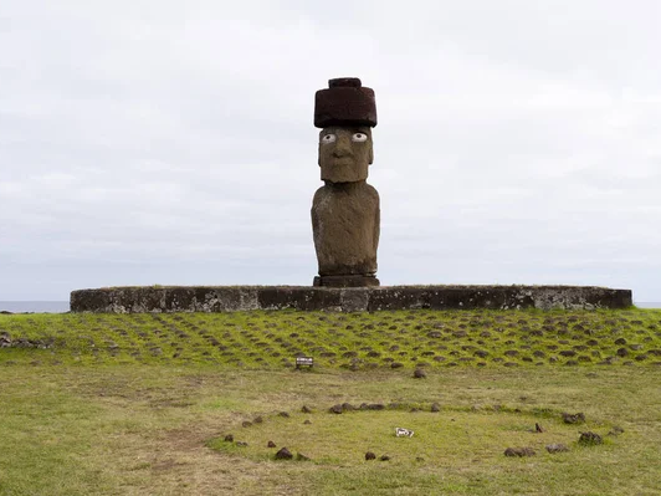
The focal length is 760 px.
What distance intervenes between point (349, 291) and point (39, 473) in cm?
1150

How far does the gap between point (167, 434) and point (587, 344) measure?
9.11m

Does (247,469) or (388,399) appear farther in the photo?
(388,399)

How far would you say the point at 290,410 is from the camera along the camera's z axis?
9.86 m

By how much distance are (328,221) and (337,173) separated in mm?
1267

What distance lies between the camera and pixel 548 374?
41.7 feet

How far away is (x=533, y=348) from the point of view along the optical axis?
14517 mm

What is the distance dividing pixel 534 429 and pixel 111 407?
5.56 metres

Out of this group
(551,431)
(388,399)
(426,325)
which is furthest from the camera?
(426,325)

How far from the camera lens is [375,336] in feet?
51.1

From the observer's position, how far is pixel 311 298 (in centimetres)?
1850

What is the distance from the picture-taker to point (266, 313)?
718 inches

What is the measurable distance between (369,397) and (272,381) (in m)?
2.18

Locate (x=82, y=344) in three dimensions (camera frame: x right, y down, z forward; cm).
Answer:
(-514, 201, 1579)

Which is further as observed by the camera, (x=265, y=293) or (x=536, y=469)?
(x=265, y=293)

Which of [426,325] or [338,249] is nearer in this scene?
[426,325]

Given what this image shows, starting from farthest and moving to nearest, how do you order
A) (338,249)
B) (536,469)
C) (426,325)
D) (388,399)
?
(338,249)
(426,325)
(388,399)
(536,469)

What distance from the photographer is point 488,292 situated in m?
18.0

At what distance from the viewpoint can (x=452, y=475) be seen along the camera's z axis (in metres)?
6.68

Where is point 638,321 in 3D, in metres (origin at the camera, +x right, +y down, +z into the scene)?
(6.63, 1.58, 16.20)

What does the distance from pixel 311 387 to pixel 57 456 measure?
4.83 metres

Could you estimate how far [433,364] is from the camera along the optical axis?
44.9 feet

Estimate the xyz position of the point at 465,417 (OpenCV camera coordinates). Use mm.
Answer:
(1674, 2099, 9370)
